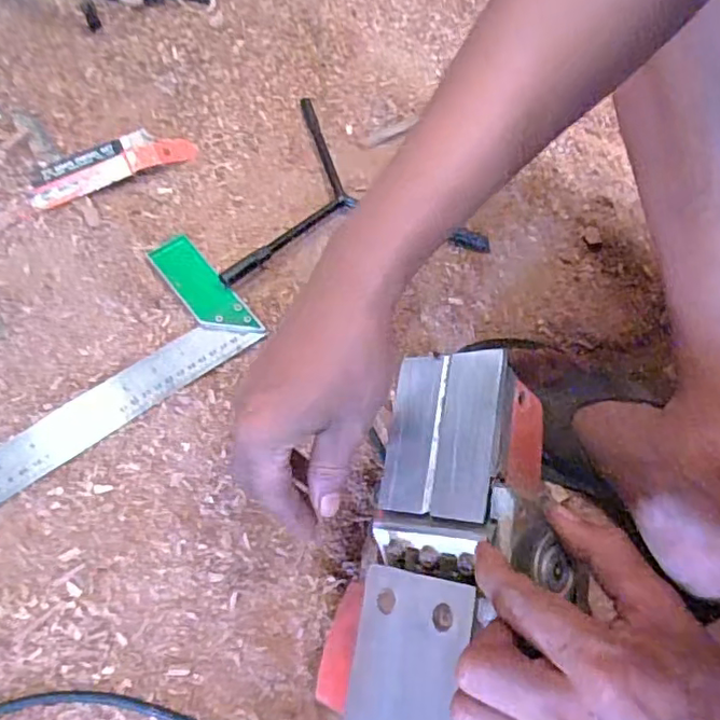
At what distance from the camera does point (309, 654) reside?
0.42m

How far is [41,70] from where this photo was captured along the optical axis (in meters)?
0.70

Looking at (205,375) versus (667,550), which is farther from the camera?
(205,375)

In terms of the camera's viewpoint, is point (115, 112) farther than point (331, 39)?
No

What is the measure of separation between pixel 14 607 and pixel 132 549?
0.08 m

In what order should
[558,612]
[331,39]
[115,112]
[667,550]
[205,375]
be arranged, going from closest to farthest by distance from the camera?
1. [558,612]
2. [667,550]
3. [205,375]
4. [115,112]
5. [331,39]

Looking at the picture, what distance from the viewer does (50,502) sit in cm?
46.3

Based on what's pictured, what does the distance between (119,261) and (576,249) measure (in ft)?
1.42

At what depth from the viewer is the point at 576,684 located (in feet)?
0.79

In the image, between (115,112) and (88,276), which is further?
(115,112)

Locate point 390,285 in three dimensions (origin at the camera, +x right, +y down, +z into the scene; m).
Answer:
(0.015, -0.036, 0.298)

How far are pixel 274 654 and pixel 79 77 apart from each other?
632mm

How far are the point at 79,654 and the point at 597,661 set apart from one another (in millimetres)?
335

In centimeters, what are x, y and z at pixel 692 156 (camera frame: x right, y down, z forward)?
(20.1, -12.3, 38.0)

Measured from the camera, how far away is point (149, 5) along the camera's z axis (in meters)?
0.75

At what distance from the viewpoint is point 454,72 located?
292 mm

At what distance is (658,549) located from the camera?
1.357ft

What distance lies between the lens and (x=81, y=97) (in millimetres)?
679

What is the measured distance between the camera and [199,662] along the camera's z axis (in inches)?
16.40

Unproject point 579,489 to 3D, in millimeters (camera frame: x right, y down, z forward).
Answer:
(168, 100, 483)

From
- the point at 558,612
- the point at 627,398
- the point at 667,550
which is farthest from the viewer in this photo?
the point at 627,398

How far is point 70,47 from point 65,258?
307 millimetres

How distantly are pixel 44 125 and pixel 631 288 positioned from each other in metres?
0.61
